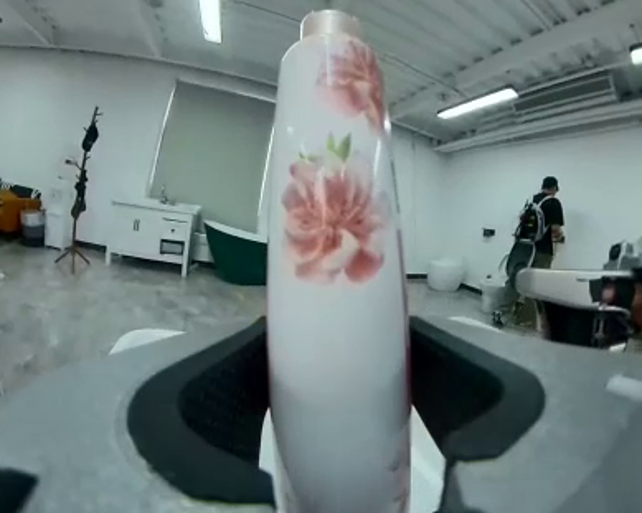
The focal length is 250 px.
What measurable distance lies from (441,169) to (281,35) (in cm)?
392.4

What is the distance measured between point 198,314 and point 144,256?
1.33 metres

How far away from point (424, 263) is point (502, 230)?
1710 millimetres

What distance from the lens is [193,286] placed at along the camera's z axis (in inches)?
109.53

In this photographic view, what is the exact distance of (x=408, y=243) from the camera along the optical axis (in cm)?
466.1

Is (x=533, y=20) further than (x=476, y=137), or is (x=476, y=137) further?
(x=476, y=137)

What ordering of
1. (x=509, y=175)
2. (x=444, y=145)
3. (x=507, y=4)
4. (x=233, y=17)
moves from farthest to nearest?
(x=444, y=145), (x=509, y=175), (x=233, y=17), (x=507, y=4)

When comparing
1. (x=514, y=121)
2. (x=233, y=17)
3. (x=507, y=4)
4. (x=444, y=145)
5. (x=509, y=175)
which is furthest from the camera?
(x=444, y=145)

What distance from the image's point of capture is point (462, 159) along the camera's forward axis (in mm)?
4090

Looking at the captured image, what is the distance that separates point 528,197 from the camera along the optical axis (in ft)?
9.81

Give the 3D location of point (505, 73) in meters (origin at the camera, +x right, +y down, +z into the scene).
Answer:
(2.211, -2.074, 1.960)

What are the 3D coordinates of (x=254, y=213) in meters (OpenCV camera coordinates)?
(-1.027, -0.640, 3.774)

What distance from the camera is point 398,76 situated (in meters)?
2.64

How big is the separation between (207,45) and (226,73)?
2.072ft

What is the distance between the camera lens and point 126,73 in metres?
2.52

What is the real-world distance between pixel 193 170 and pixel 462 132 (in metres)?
4.82

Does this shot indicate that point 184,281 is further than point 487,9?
Yes

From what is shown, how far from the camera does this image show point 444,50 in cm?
190.7

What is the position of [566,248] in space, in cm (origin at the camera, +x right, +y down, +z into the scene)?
(333.4, 8.0, 254.7)

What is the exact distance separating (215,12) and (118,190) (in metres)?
2.76

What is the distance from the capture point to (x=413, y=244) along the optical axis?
470.5cm

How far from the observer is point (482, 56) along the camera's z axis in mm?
1818

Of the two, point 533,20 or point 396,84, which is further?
point 396,84
